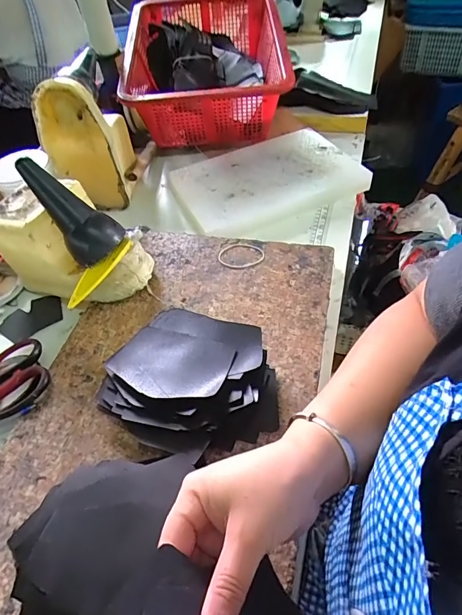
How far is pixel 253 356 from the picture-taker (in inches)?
15.58

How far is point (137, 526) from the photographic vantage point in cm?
29.7

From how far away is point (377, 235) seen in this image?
0.905 m

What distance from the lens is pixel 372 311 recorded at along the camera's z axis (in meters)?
0.901

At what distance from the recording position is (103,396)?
398 mm

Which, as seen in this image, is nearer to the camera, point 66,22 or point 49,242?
point 49,242

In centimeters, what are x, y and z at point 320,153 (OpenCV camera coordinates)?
(15.6, -27.1, 70.3)

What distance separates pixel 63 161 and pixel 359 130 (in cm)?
55.2

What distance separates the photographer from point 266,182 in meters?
0.652

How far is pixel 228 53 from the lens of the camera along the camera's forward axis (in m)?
0.792

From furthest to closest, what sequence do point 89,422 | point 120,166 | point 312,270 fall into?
1. point 120,166
2. point 312,270
3. point 89,422

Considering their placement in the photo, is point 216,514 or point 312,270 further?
point 312,270

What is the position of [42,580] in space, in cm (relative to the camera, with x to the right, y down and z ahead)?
(-13.4, 19.5, 28.6)

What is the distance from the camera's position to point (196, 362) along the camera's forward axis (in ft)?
1.282

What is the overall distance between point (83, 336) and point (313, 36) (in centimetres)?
98.1

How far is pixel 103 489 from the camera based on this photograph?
1.042 ft

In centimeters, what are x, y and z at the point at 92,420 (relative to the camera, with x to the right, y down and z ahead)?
(-14.2, 11.6, 41.2)

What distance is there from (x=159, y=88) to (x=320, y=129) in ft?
1.098

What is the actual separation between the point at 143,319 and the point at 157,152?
1.393 ft

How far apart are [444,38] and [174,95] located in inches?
48.49

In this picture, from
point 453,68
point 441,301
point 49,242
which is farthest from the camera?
point 453,68

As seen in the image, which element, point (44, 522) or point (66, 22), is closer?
point (44, 522)

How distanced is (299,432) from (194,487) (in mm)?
80
